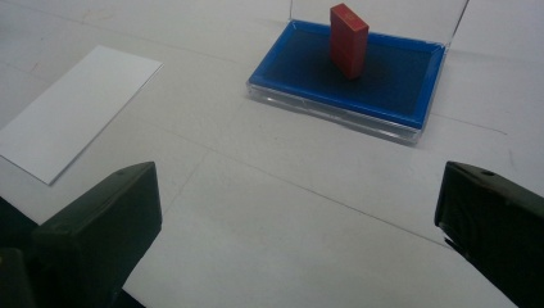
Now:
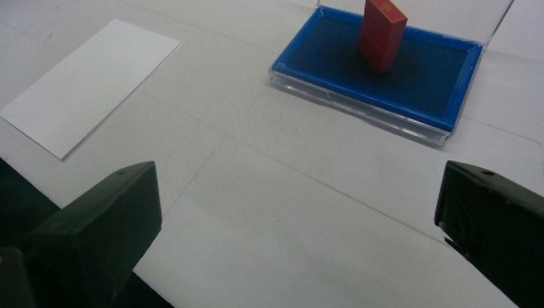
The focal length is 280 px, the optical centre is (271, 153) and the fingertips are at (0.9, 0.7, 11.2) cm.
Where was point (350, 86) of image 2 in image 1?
[325, 93]
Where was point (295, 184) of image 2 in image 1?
[277, 191]
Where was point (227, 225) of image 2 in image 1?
[213, 235]
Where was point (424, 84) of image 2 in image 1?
[393, 85]
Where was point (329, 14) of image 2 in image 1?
[300, 27]
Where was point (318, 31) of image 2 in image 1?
[292, 43]
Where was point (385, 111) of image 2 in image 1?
[358, 114]
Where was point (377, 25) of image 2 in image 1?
[343, 34]
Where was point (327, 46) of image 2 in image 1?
[301, 57]
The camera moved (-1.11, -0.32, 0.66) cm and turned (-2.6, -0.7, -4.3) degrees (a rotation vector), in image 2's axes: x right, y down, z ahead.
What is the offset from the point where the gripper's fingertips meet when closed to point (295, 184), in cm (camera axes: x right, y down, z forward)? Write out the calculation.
Match in image 1: (277, 191)
Lens distortion: small
Corrected for the turn = (277, 191) rotated by (2.6, 0.7, 4.3) degrees = (278, 179)
Parallax in x = 278 - 295 = -17 px
Pixels from centre = 278 - 271 = 7 px
Depth = (focal length * move right - pixels from centre * move ahead) / parallax = (280 * (-1.11) - 7 * 0.66) / (-17) = (-310.8 - 4.62) / (-17) = -315.42 / (-17) = 18.6 cm
Right of the camera = (x - centre x) * depth / focal length = (295 - 271) * 18.6 / 280 = 1.6 cm
Down from the camera = (y - centre y) * depth / focal length = (184 - 153) * 18.6 / 280 = 2.1 cm
From the fingertips = (right, down, depth) - fingertips = (1.6, 2.1, 18.6) - (0.9, 0.7, 11.2) = (0.7, 1.4, 7.4) cm
Is that point where the fingertips would close? no
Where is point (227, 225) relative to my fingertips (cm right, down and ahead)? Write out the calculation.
Match in image 1: (213, 235)
Lens distortion: small
Corrected for the turn = (213, 235) rotated by (2.6, 0.7, 4.3) degrees = (212, 217)
Parallax in x = 212 - 227 = -15 px
Pixels from centre = 212 - 271 = -59 px
Depth = (focal length * move right - pixels from centre * move ahead) / parallax = (280 * (-1.11) - (-59) * 0.66) / (-15) = (-310.8 - (-38.94)) / (-15) = -271.86 / (-15) = 18.1 cm
Right of the camera = (x - centre x) * depth / focal length = (227 - 271) * 18.1 / 280 = -2.8 cm
Down from the camera = (y - centre y) * depth / focal length = (225 - 153) * 18.1 / 280 = 4.7 cm
From the fingertips = (right, down, depth) - fingertips = (-2.8, 4.7, 18.1) - (0.9, 0.7, 11.2) = (-3.7, 4.0, 6.9) cm
Is that point where the fingertips would close? no
